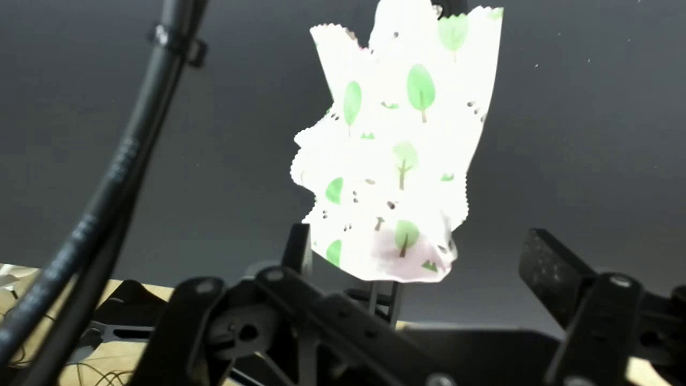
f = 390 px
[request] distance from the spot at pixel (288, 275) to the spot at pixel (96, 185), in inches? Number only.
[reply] 18.6
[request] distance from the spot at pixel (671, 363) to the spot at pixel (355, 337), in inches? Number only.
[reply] 3.9
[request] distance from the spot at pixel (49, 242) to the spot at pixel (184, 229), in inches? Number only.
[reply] 7.9
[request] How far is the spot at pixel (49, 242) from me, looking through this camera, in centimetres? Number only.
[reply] 53.6
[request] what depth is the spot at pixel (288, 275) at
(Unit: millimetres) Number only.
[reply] 115
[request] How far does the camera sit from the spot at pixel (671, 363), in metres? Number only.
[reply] 0.113
